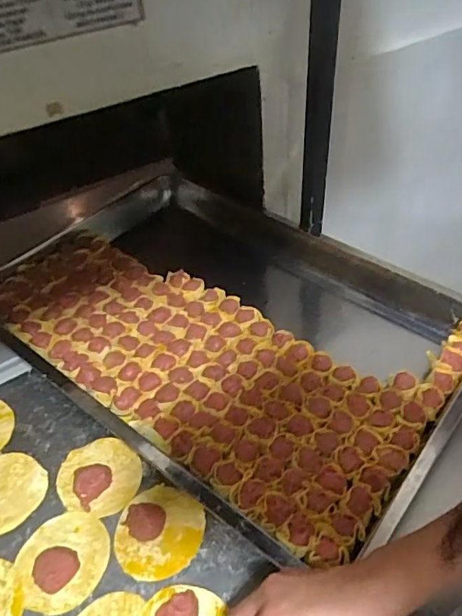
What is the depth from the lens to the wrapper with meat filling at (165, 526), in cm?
48.2
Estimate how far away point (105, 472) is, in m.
0.517
